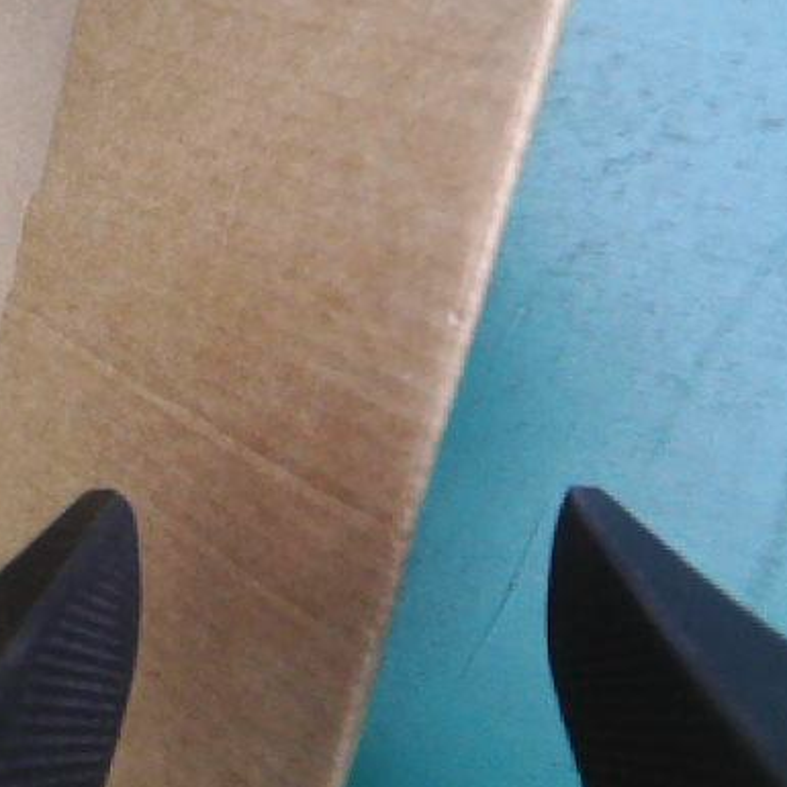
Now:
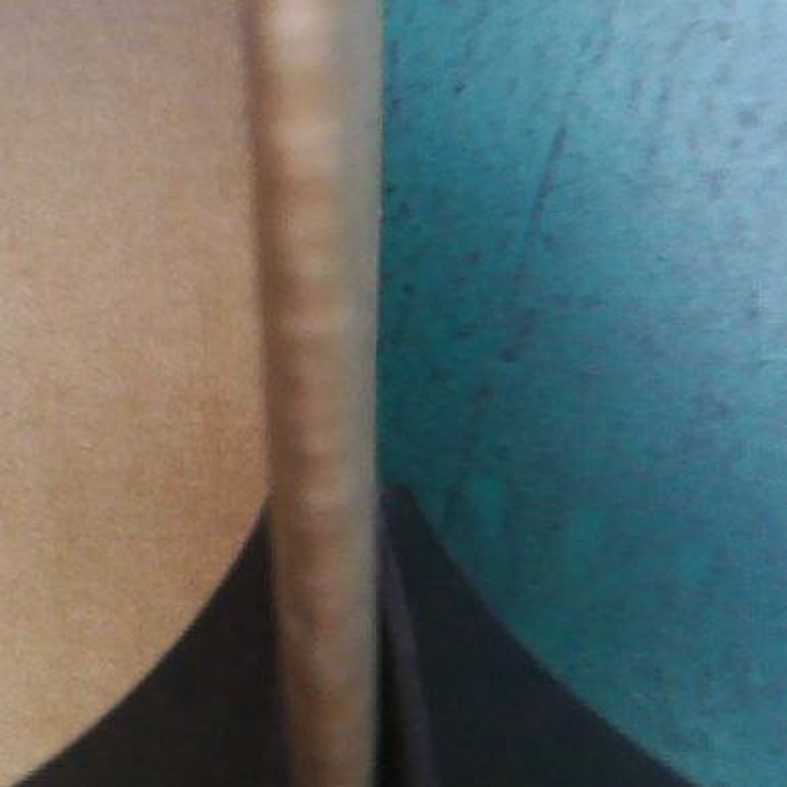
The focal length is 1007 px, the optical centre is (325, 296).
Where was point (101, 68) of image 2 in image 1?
out of view
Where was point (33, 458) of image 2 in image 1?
out of view
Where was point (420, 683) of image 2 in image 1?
on the gripper
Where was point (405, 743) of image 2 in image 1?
on the gripper
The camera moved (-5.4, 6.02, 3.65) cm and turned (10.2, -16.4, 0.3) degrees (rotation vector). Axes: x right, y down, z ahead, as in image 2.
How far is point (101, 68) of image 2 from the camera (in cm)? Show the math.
Same point in image 1: out of view, so can't triangulate
Depth by eye ≈ 16.4 cm
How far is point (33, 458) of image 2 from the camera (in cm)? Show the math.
Same point in image 1: out of view, so can't triangulate
Depth by eye ≈ 18.3 cm
